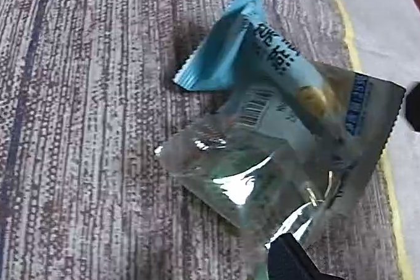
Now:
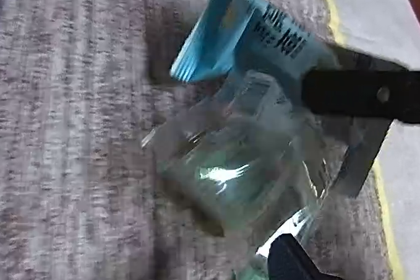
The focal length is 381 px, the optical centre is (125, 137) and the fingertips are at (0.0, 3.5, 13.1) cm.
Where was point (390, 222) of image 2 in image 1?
[400, 227]
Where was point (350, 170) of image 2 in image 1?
[356, 177]
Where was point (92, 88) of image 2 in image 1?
[127, 94]
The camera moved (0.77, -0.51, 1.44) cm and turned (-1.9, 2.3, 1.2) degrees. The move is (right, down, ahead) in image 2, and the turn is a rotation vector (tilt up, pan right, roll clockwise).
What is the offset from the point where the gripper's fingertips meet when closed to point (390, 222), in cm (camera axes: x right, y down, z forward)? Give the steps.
Match in image 1: (400, 227)
Lens distortion: too large to triangulate
Estimated depth ~ 20.2 cm
Right of the camera ~ 17.4 cm
Down from the camera ~ 5.6 cm
From the fingertips = (right, down, depth) - fingertips = (17.4, 5.6, 20.2) - (0.0, 3.5, 13.1) = (17.4, 2.1, 7.1) cm
Between the fingers? no
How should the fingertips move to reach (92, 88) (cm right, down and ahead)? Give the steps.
Match in image 1: (127, 94)
Lens distortion: small
Corrected for the turn = (127, 94) rotated by (1.9, -2.3, -1.2) degrees = (111, 81)
Shift in x = 111 - 92 = 19 px
Pixels from centre = 111 - 125 = -14 px
Depth = (focal length * move right - pixels from centre * move ahead) / shift = (381 * 0.77 - (-14) * 1.44) / 19 = (293.37 - (-20.16)) / 19 = 313.53 / 19 = 16.5 cm
Right of the camera = (x - centre x) * depth / focal length = (92 - 125) * 16.5 / 381 = -1.4 cm
Down from the camera = (y - centre y) * depth / focal length = (88 - 137) * 16.5 / 381 = -2.1 cm
From the fingertips = (right, down, depth) - fingertips = (-1.4, -2.1, 16.5) - (0.0, 3.5, 13.1) = (-1.4, -5.6, 3.4) cm
Between the fingers? no
